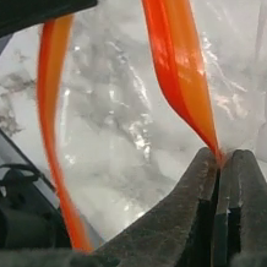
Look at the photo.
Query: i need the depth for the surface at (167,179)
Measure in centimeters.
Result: It's 48.3 cm away.
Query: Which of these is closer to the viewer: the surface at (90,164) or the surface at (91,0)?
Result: The surface at (91,0).
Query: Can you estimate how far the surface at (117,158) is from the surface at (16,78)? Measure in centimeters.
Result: It's about 20.9 cm.
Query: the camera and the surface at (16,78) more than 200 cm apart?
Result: no
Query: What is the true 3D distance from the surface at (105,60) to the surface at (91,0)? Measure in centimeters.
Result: Around 34.7 cm.
